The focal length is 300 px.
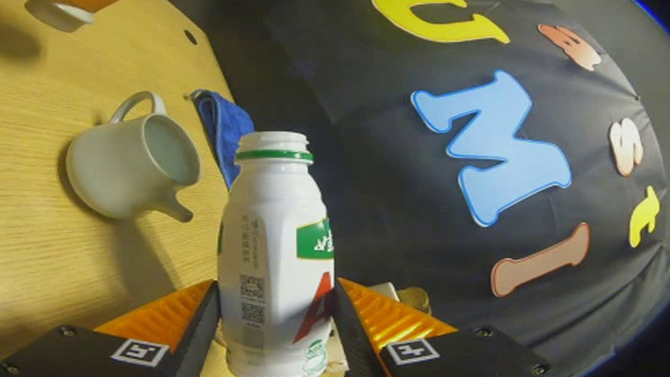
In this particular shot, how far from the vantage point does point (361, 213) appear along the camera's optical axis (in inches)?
24.92

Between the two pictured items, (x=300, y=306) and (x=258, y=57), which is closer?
(x=300, y=306)

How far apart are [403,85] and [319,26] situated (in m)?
0.29

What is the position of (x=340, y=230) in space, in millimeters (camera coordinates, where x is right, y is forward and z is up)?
(15, 637, -98)

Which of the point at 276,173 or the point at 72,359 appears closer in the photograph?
the point at 72,359

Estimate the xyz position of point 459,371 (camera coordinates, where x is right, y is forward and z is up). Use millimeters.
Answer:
(41, 66, -56)

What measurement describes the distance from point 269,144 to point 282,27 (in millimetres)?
740

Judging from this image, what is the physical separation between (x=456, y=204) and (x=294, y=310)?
21.65 inches

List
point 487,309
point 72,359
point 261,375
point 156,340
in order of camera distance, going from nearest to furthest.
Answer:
point 72,359, point 156,340, point 261,375, point 487,309

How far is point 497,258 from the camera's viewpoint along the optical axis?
57.2 cm

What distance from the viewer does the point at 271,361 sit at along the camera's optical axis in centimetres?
11.7

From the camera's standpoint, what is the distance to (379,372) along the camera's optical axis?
7.3cm

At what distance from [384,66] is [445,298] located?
1.945 feet

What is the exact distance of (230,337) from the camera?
123mm

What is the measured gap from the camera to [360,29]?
28.14 inches

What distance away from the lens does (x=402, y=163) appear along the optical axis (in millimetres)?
627

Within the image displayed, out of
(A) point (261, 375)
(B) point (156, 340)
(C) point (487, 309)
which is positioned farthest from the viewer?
(C) point (487, 309)

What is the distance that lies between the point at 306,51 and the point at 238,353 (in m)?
0.78

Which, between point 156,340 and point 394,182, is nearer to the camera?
point 156,340

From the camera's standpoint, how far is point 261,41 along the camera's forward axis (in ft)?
2.32

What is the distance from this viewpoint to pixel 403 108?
64.1 cm

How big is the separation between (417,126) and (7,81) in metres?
0.66

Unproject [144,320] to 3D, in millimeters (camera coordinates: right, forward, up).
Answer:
(-66, 84, -56)
